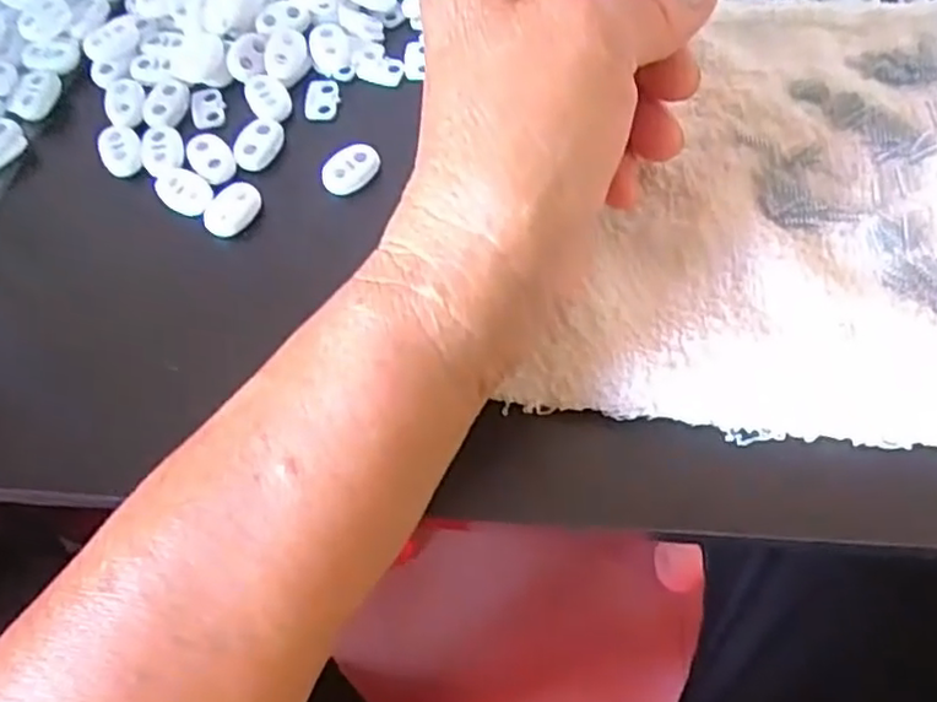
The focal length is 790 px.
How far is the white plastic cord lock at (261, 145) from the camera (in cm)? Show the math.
Opposite edges: (258, 118), (258, 172)
Real size ≈ 2.0 cm
Apparent size = 172 - 118 = 54 px
Depth = focal length * real size / apparent size = 790 * 2.0 / 54 = 29.3 cm
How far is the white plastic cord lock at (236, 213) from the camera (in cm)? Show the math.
Opposite edges: (210, 232), (255, 187)
Real size ≈ 2.3 cm
Apparent size = sqrt((255 - 210)^2 + (232 - 187)^2) = 64 px
Depth = focal length * real size / apparent size = 790 * 2.3 / 64 = 28.4 cm
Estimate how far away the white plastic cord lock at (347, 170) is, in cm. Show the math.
Opposite edges: (324, 187), (377, 151)
Real size ≈ 2.4 cm
Apparent size = sqrt((377 - 324)^2 + (187 - 151)^2) = 64 px
Depth = focal length * real size / apparent size = 790 * 2.4 / 64 = 29.6 cm
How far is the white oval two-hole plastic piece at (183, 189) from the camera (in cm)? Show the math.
Opposite edges: (158, 176), (206, 208)
Real size ≈ 2.1 cm
Apparent size = sqrt((206 - 158)^2 + (208 - 176)^2) = 58 px
Depth = focal length * real size / apparent size = 790 * 2.1 / 58 = 28.6 cm
